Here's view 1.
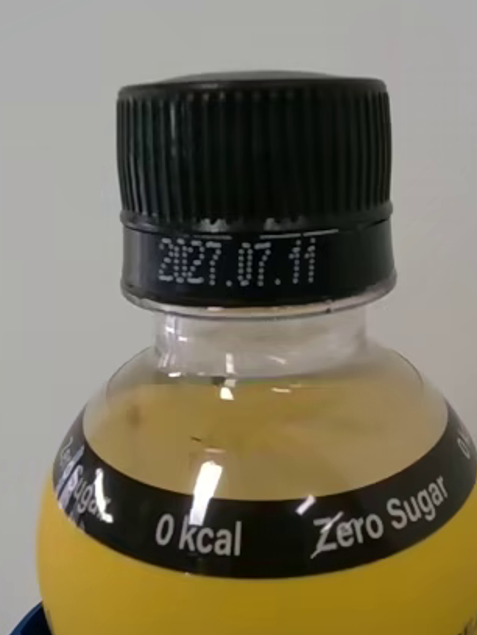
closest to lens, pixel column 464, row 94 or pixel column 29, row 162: pixel column 464, row 94
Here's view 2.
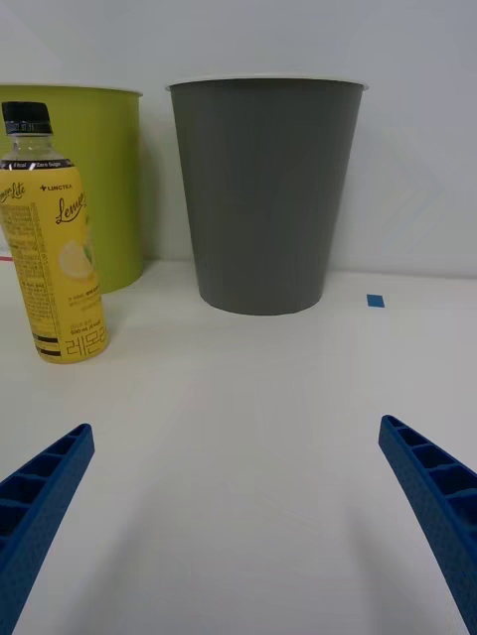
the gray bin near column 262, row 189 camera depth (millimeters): 376
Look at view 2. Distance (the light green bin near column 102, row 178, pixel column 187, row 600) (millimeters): 409
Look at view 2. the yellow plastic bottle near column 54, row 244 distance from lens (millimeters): 298
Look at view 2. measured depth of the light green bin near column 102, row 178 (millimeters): 438
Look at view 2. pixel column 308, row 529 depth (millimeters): 209
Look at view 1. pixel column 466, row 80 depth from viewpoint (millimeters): 194
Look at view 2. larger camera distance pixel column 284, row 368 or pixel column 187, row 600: pixel column 284, row 368
